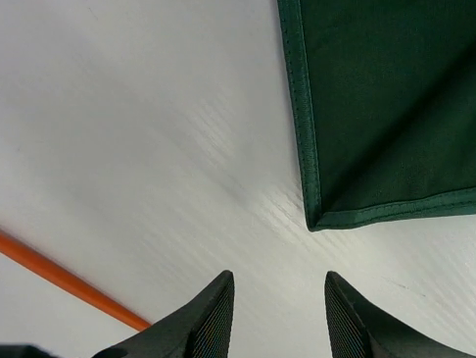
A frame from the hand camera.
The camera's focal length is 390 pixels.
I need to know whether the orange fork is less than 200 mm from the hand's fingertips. Yes.
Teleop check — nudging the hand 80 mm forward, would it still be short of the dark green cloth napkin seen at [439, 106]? No.
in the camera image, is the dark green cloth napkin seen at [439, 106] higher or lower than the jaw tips In the camera image, the dark green cloth napkin seen at [439, 106] appears higher than the jaw tips.
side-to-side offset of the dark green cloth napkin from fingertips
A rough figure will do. Roughly 63 mm to the right.
